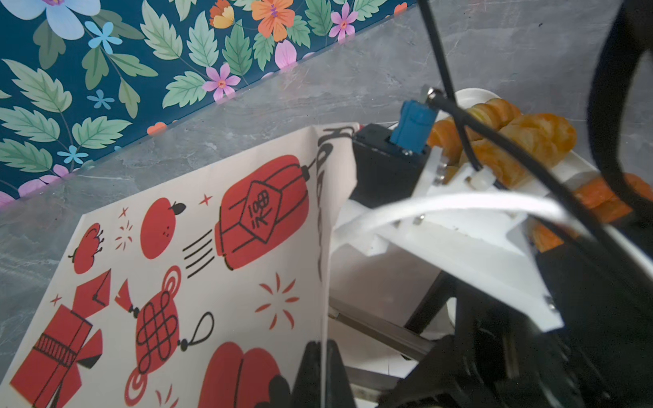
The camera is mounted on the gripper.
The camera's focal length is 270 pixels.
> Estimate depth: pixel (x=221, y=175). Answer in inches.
7.6 inches.
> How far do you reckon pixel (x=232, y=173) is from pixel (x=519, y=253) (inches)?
6.7 inches.
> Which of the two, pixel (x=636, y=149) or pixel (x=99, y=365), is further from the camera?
Pixel (x=636, y=149).
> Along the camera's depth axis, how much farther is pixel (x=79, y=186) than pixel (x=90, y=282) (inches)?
7.1 inches.
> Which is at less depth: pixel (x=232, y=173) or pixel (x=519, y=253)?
Pixel (x=519, y=253).
